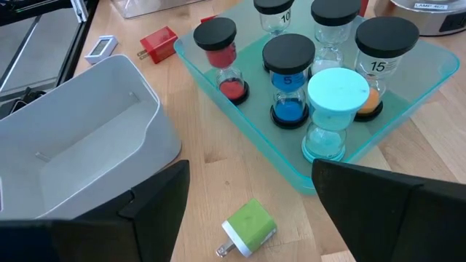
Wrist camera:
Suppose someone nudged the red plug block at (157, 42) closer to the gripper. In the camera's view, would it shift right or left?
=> Right
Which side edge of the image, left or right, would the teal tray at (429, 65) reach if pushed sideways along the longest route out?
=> Left
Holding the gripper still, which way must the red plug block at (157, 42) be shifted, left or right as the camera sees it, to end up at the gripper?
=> Right
